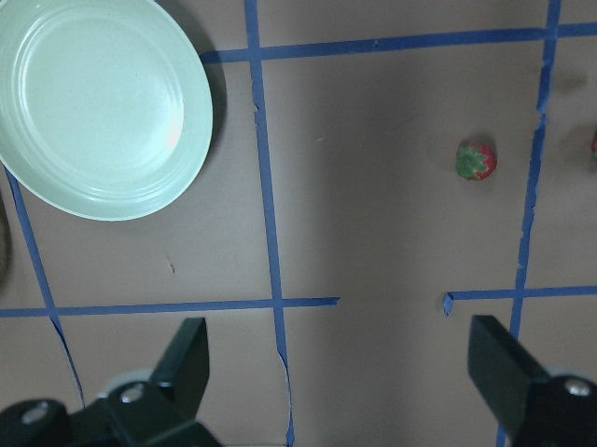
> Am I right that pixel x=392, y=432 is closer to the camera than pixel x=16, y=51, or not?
nope
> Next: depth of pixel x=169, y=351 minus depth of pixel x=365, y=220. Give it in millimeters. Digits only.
-284
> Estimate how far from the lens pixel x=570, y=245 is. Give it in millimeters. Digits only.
406
